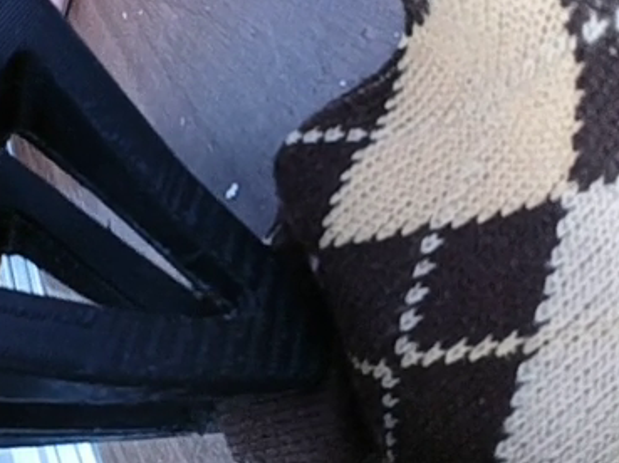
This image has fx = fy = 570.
<question>Please report the distance between the lens and the argyle sock at (x=572, y=245). A rough figure will do.</question>
<answer>Approx. 6cm.</answer>
<question>Estimate how far from the lens the point at (x=143, y=343) is. A rough figure will do.</question>
<answer>Approx. 7cm.</answer>
<question>Give me the depth of the point at (x=462, y=138). A rough figure will do.</question>
<answer>Approx. 7cm.</answer>
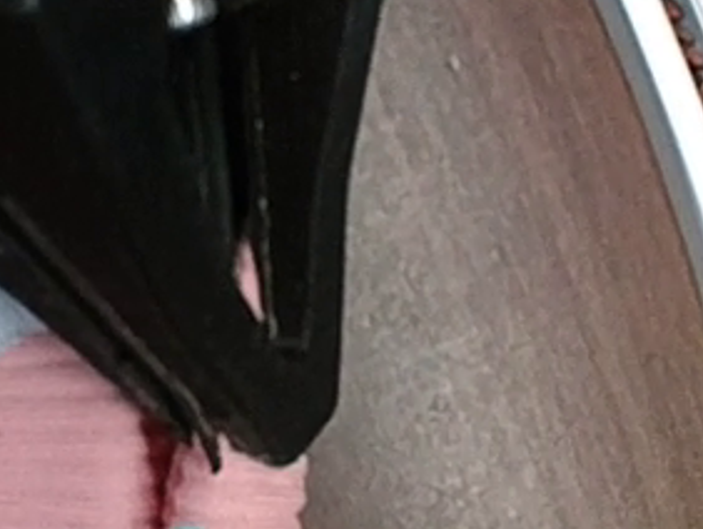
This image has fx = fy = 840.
<question>Please report the distance between the lens and the point at (x=312, y=360). A rough figure will do.</question>
<answer>Approx. 11cm.</answer>
<question>Estimate how far from the lens the point at (x=415, y=243) is. A rough figure will do.</question>
<answer>Approx. 14cm.</answer>
<question>Give me the depth of the point at (x=312, y=285). A rough figure will do.</question>
<answer>Approx. 11cm.</answer>
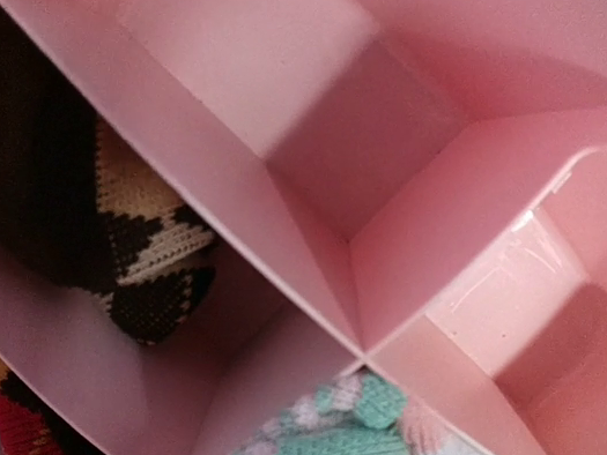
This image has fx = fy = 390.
<question>Please report the distance between the lens and the pink sock at (x=334, y=450). A rough figure will do.</question>
<answer>Approx. 6cm.</answer>
<question>Estimate how far from the lens the argyle socks at (x=127, y=252) is. A rough figure will do.</question>
<answer>Approx. 8cm.</answer>
<question>Give me the depth of the point at (x=78, y=238). A rough figure will do.</question>
<answer>Approx. 7cm.</answer>
